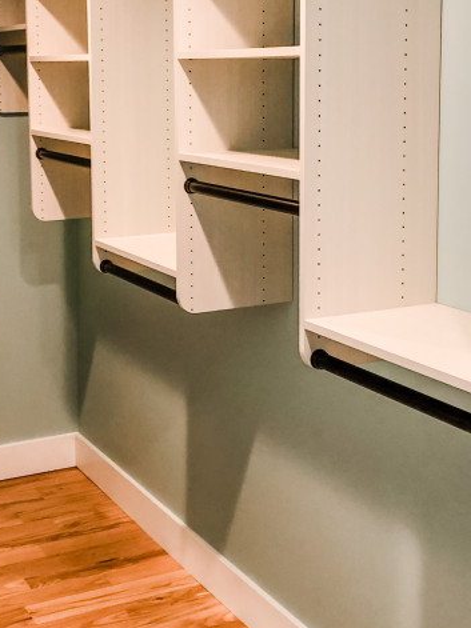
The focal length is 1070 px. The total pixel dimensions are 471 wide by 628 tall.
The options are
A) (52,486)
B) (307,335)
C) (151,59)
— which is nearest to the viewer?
(307,335)

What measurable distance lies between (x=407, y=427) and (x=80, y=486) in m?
2.19

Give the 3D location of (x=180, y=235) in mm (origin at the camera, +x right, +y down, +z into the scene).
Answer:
(-137, -197, 2650)

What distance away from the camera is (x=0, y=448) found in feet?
14.4

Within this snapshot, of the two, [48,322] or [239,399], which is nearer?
[239,399]

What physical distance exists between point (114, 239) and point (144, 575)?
1142 mm

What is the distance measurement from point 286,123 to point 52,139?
1.18 metres

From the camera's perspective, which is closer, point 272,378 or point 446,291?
point 446,291

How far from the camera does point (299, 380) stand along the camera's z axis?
284 cm

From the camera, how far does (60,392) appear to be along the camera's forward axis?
14.8 ft

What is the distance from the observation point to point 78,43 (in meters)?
3.65

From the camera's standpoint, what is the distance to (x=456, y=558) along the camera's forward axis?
7.68 feet

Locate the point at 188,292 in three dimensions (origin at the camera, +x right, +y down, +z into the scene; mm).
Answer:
(-117, -55, 2678)

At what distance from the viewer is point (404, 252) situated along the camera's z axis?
224cm

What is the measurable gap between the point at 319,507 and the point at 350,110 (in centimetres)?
116

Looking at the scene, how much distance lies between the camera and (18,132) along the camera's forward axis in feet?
13.7

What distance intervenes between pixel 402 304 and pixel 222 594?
1.46 m

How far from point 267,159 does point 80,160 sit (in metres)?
1.30

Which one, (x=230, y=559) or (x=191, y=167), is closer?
(x=191, y=167)

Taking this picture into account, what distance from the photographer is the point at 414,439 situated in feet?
7.98

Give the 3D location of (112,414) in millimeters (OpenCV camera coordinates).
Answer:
(-472, 379, 4160)

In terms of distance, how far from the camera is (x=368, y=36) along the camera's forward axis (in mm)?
2079

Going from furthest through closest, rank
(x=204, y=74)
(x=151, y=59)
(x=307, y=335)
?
(x=151, y=59)
(x=204, y=74)
(x=307, y=335)
